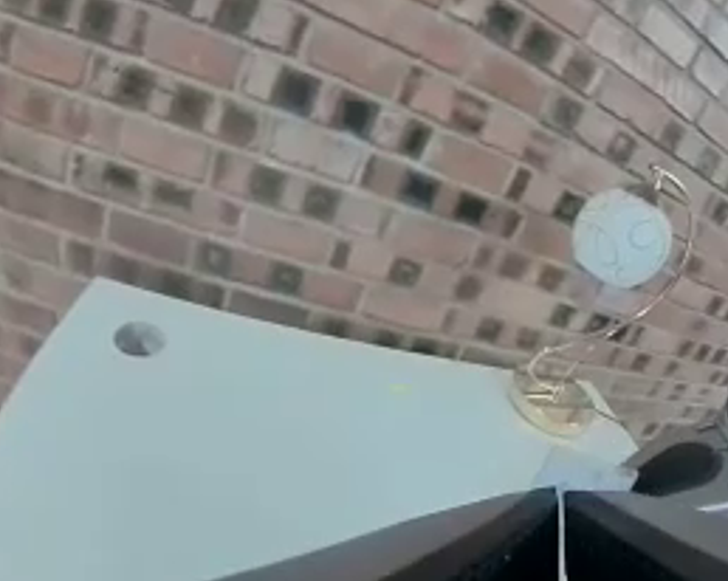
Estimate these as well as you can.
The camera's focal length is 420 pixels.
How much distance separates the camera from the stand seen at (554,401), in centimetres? 60.2 cm from the camera.
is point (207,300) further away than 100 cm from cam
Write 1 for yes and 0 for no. 0
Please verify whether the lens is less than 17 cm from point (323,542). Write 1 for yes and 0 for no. 0
